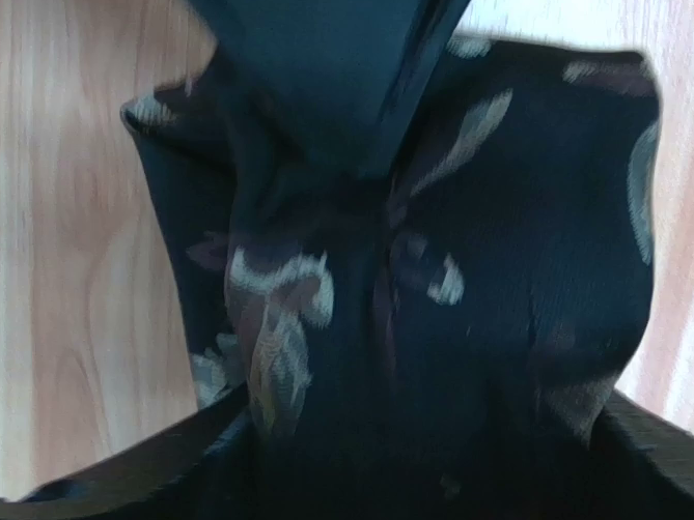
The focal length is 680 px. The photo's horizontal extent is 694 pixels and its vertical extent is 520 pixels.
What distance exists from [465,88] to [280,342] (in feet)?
0.142

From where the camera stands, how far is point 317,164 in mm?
99

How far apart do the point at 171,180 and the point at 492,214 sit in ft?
0.211

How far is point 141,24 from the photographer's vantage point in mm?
143

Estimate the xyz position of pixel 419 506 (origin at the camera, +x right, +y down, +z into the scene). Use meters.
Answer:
(0.010, 0.033, 0.089)

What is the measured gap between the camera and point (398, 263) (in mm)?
88

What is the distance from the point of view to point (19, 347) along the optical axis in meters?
0.156

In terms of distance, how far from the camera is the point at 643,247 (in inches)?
3.39

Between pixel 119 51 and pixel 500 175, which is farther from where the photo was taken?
pixel 119 51

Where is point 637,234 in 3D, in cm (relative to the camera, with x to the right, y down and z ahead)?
(3.9, -0.3, 8.6)

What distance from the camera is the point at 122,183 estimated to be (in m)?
0.150

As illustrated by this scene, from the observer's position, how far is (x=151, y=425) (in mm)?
161

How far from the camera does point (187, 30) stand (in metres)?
0.144

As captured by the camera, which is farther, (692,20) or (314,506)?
(692,20)

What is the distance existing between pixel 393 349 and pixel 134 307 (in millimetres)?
86

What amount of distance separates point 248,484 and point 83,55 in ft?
0.310

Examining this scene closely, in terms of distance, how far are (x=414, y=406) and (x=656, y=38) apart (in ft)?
0.360

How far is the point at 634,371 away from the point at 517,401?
92 millimetres

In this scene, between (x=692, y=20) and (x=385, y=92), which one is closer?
(x=385, y=92)

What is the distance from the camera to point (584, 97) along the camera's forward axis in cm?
8.9

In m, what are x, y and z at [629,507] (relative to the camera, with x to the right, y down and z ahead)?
(0.037, 0.033, 0.084)
